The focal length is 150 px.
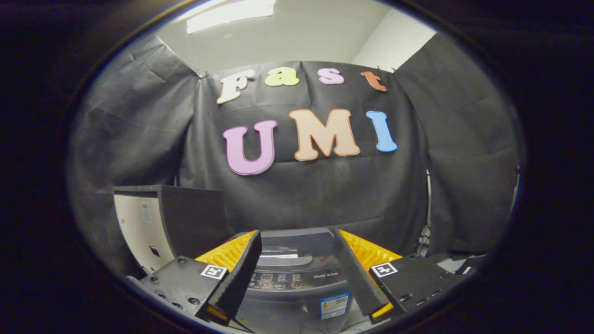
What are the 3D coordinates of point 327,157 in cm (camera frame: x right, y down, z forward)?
(13.4, -9.0, 72.5)

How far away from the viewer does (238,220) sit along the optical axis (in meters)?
0.68

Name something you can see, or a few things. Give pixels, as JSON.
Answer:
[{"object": "washing machine", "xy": [297, 283]}]

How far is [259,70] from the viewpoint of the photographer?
0.84 meters

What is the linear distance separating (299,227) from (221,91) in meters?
1.10

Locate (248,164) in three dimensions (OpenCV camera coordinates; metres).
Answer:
(-0.256, -0.050, 0.723)

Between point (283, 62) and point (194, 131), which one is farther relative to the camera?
point (283, 62)

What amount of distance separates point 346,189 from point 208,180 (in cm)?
72.0

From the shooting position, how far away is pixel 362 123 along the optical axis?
768 millimetres

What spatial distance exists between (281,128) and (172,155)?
26.16 inches

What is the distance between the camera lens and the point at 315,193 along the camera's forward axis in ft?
2.29

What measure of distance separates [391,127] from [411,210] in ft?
1.93

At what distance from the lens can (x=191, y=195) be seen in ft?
1.13

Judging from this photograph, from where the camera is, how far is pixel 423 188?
2.317 ft

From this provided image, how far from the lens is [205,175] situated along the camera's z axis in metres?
0.72

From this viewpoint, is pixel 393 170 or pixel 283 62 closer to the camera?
pixel 393 170

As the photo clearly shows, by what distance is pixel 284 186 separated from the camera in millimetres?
706
